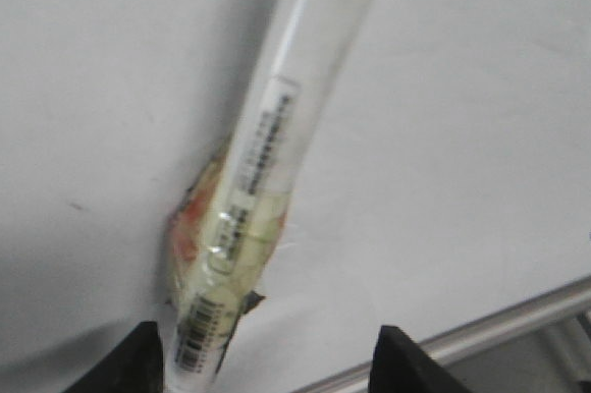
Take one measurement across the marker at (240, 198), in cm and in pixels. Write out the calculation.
True span ≈ 2.3 cm
Endpoints: (199, 179), (284, 218)
Span in pixels = √((284 - 199)² + (218 - 179)²) = 94 px
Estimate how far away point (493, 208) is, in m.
0.17
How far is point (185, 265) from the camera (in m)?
0.12
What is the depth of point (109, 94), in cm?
10.5
